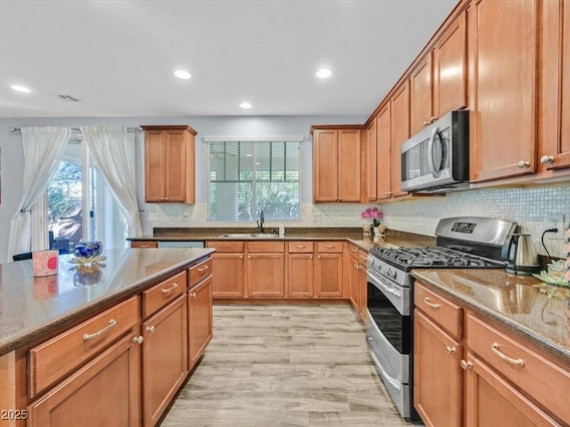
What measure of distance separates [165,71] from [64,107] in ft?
7.15

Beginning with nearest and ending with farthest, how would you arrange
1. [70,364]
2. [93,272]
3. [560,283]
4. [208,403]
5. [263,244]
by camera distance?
[70,364]
[560,283]
[93,272]
[208,403]
[263,244]

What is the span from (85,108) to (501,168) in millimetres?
5045

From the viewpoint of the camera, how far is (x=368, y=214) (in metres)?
4.07

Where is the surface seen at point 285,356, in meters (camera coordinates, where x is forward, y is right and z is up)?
(2.63, 0.01, -1.23)

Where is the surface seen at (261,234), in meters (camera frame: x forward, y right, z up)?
(4.58, -0.35, -0.31)

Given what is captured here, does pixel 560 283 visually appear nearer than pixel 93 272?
Yes

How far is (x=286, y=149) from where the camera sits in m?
4.76

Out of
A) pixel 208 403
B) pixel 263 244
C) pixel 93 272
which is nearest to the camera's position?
pixel 93 272

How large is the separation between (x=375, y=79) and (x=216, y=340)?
10.6 feet

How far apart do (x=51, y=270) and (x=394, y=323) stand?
77.3 inches

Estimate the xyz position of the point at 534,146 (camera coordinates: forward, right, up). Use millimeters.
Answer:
(1277, 1063, 284)

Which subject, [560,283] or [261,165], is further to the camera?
[261,165]

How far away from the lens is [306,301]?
4150 millimetres

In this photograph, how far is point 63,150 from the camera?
482cm

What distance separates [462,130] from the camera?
1806mm

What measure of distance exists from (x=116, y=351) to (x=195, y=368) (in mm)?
1330

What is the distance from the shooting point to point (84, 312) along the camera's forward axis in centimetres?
108

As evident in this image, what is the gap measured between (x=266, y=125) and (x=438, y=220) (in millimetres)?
2901

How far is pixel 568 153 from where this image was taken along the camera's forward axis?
110 centimetres

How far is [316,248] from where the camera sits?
161 inches

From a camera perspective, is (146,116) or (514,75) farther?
(146,116)

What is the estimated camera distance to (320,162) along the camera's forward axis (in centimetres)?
441
